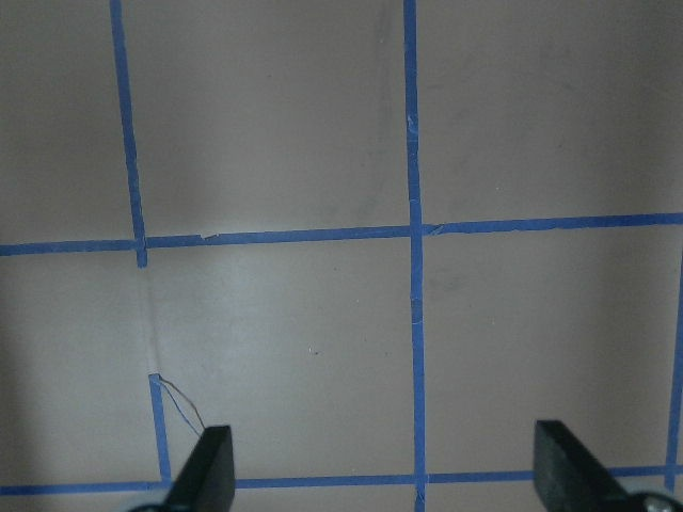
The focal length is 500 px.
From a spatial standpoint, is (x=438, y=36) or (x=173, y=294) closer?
(x=438, y=36)

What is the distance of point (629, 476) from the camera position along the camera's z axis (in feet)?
1.55

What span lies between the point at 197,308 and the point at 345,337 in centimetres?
13.7

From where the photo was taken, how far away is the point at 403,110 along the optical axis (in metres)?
0.42

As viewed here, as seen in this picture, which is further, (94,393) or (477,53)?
(94,393)

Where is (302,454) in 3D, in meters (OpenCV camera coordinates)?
(-0.039, 0.191, 0.476)

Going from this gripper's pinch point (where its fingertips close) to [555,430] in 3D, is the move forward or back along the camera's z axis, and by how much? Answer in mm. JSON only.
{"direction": "back", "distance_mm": 25}

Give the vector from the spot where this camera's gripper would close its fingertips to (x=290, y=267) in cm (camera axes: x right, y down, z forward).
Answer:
(-5.9, -4.8, 28.4)

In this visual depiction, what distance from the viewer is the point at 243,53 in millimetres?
414

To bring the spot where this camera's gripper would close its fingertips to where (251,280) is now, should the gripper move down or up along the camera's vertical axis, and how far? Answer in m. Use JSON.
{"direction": "up", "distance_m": 0.036}

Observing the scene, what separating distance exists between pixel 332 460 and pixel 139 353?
20.8 centimetres

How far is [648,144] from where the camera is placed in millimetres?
419

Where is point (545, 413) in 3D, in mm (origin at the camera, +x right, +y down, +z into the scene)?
(189, 147, 463)

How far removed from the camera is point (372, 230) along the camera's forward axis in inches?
17.20

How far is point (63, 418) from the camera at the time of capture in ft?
1.56

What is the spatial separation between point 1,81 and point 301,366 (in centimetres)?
36.0

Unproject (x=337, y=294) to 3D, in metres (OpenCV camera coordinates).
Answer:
(-0.005, 0.035, 0.448)

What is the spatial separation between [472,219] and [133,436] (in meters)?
0.38

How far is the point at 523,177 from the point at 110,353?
15.98 inches

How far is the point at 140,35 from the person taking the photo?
0.41 meters

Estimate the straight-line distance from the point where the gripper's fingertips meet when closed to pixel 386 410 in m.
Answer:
0.32

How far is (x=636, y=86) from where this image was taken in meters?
0.41

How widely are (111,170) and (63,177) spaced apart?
0.04 metres

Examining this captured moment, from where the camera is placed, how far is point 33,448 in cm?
48.2
